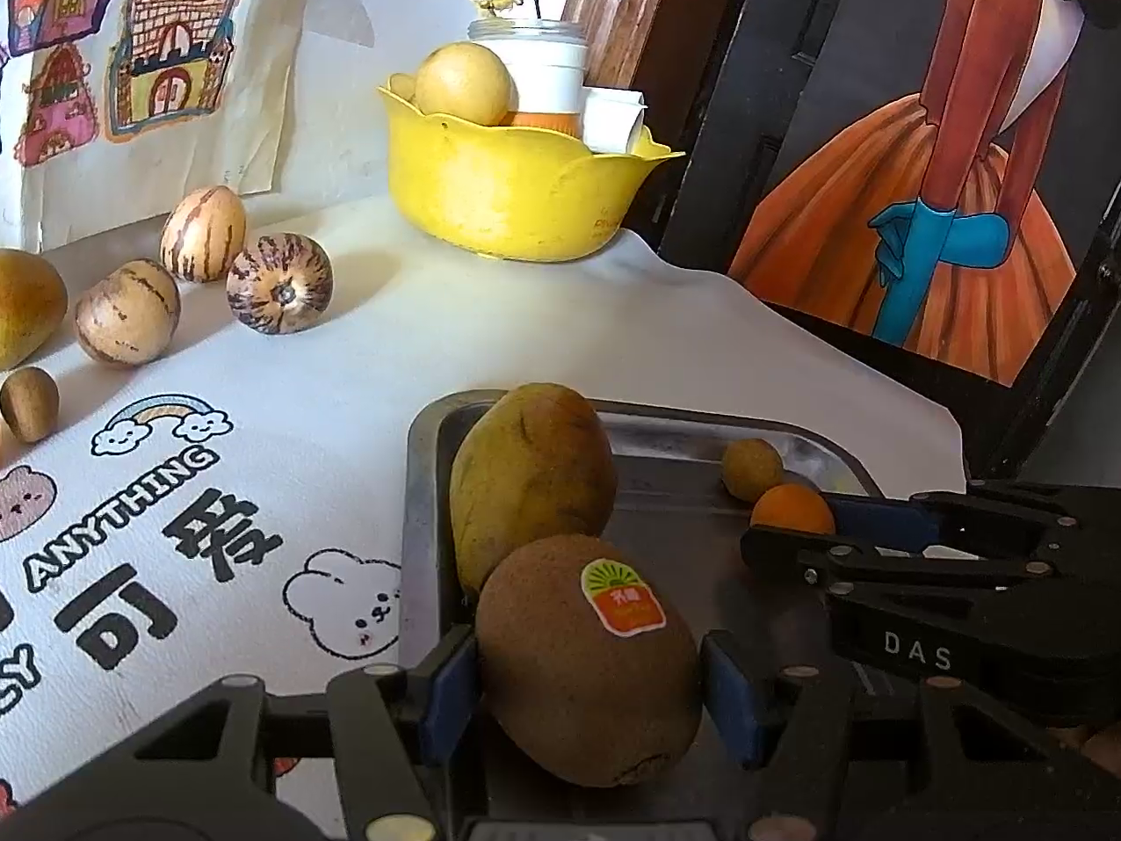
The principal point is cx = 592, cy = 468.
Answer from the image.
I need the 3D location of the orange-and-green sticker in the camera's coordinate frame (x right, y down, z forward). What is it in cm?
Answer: [0.7, 2.5, 13.2]
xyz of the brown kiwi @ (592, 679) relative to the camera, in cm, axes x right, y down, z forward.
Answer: [0.0, 3.8, 12.3]
